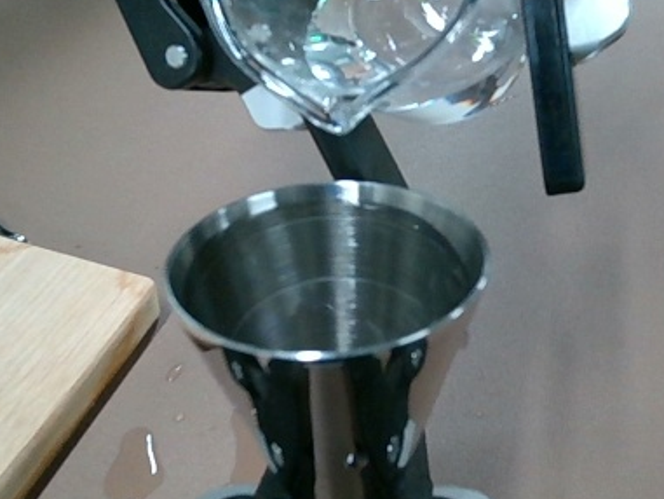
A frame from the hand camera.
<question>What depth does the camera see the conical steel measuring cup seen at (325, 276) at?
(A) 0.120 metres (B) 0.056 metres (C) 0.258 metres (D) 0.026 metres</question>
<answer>A</answer>
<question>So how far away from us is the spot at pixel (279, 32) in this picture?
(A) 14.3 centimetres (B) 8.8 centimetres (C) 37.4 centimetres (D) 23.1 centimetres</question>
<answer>A</answer>
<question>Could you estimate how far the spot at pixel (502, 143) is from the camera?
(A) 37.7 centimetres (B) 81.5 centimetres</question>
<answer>A</answer>
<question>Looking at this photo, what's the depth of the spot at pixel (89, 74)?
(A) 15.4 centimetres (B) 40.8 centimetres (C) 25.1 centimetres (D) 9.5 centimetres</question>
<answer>B</answer>
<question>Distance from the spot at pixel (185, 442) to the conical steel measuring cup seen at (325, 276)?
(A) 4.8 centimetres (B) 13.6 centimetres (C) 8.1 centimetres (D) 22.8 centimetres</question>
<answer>B</answer>
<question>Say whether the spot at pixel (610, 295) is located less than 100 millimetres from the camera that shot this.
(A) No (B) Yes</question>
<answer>A</answer>
